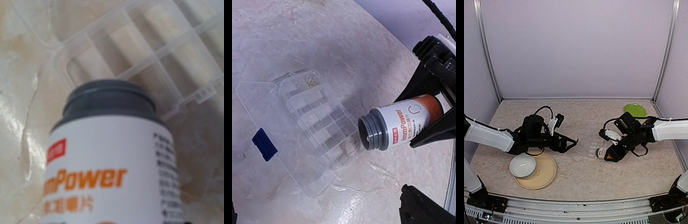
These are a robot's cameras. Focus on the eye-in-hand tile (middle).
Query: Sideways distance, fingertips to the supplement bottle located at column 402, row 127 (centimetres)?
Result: 9.3 centimetres to the right.
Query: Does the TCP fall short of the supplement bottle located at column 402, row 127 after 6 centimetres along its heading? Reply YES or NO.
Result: YES.
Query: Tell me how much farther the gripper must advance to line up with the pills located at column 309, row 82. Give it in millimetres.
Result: Around 204 millimetres.
